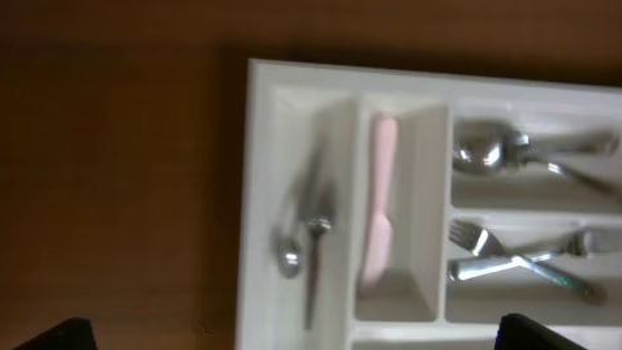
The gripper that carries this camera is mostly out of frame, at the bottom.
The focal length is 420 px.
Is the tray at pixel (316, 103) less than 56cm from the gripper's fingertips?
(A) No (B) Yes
B
